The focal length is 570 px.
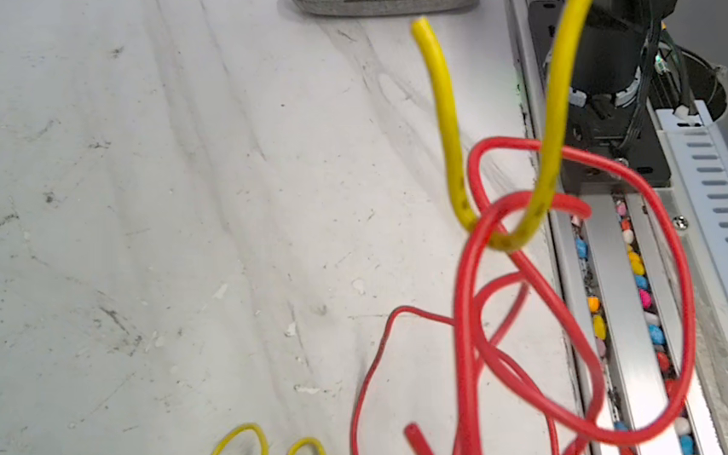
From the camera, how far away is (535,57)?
43.3 cm

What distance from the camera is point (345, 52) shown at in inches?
17.92

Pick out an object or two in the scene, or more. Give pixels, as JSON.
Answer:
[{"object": "red cable", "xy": [469, 318]}]

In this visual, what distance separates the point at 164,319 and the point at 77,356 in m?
0.040

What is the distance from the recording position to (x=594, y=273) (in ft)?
1.041

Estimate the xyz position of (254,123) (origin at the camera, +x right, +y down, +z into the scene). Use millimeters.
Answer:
(-70, -67, 415)

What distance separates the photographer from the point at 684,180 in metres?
0.345

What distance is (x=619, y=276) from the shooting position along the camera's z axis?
312 millimetres

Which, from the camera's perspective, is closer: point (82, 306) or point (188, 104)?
point (82, 306)

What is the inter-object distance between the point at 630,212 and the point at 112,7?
0.438 m

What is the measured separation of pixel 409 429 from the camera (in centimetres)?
27.6

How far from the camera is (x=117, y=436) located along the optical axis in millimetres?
295

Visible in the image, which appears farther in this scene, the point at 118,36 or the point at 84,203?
the point at 118,36

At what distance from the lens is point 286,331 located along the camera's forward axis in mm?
316

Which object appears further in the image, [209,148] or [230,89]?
[230,89]

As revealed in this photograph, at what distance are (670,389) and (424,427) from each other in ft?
0.413

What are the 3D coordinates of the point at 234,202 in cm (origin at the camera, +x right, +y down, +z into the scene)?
(-7.4, -1.5, 37.3)

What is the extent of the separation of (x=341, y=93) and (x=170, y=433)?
0.235m
